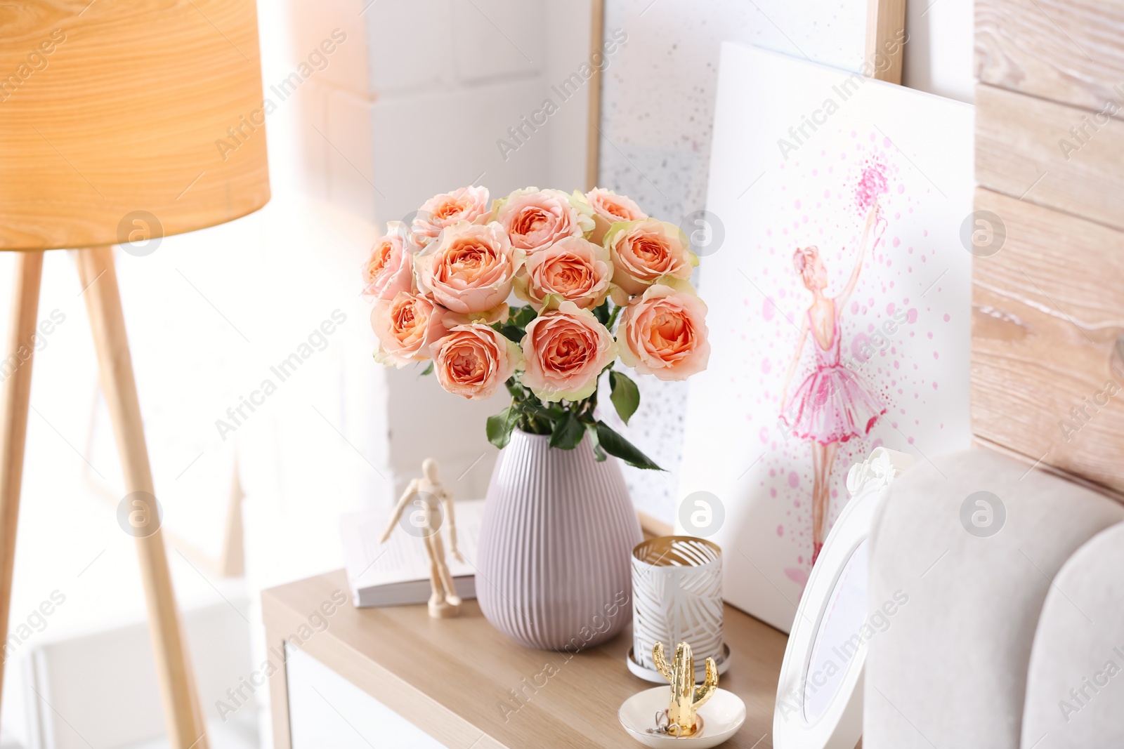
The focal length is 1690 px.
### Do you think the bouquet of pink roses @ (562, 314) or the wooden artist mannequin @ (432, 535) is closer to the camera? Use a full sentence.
Of the bouquet of pink roses @ (562, 314) and the wooden artist mannequin @ (432, 535), the lower depth value goes to the bouquet of pink roses.

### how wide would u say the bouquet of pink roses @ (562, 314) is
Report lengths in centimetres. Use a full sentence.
The span of the bouquet of pink roses @ (562, 314) from edge to edge is 29.6 centimetres.

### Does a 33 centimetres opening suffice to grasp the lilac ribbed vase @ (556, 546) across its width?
yep

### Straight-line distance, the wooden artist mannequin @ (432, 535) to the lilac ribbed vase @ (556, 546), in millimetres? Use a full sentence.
The vector from the wooden artist mannequin @ (432, 535) to the lilac ribbed vase @ (556, 546) has a length of 162 millimetres.

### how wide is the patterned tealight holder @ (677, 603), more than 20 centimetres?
nope

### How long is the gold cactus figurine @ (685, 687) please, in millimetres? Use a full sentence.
In the real world, the longest dimension of the gold cactus figurine @ (685, 687) is about 78 millimetres.

